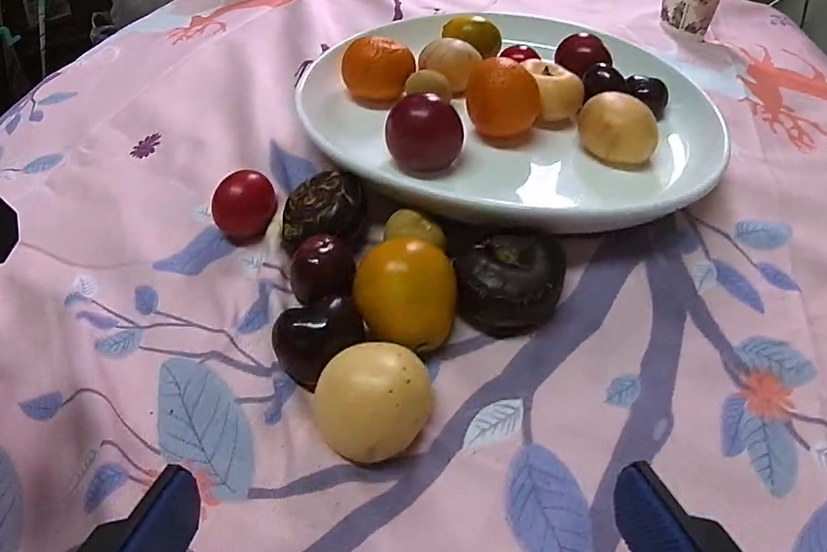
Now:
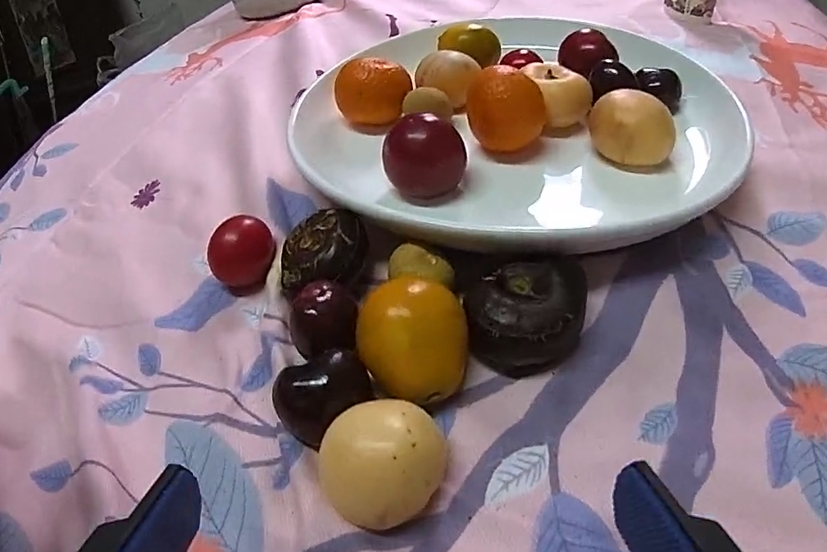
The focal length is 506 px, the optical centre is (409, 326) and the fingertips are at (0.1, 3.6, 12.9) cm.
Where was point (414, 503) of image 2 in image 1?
[402, 439]
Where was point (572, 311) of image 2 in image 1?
[552, 282]
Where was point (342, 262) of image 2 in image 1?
[343, 219]
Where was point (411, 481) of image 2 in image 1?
[403, 416]
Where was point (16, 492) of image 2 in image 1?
[4, 422]
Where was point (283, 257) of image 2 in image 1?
[285, 212]
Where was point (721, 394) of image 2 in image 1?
[682, 371]
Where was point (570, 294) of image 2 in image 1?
[551, 266]
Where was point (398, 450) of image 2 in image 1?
[393, 385]
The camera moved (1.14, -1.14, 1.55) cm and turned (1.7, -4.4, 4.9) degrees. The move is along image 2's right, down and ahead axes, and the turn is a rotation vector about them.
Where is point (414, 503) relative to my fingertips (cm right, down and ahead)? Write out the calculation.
In image 1: (402, 439)
Lens distortion: too large to triangulate
Estimated depth ≈ 13.7 cm
Right of the camera ≈ 0.1 cm
Down from the camera ≈ 5.0 cm
Offset = (right, down, depth) - fingertips = (0.1, 5.0, 13.7) - (0.1, 3.6, 12.9) = (0.0, 1.4, 0.8) cm
If I closed now, would that point be between the fingertips? maybe
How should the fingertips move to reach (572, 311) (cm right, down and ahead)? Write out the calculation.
In image 1: (552, 282)
Lens distortion: small
Without the rotation = (552, 282) rotated by (-1.7, 4.4, -4.9) degrees = (591, 282)
Shift in y = 282 - 311 = -29 px
Pixels from centre = 282 - 326 = -44 px
Depth = (focal length · move down - pixels from centre · move ahead) / shift = (506 · (-1.14) - (-44) · 1.55) / (-29) = (-576.84 - (-68.2)) / (-29) = -508.64 / (-29) = 17.5 cm
Right of the camera ≈ 5.9 cm
Down from the camera ≈ -0.6 cm
Offset = (right, down, depth) - fingertips = (5.9, -0.6, 17.5) - (0.1, 3.6, 12.9) = (5.8, -4.2, 4.6) cm
If I closed now, would that point be between the fingertips? no
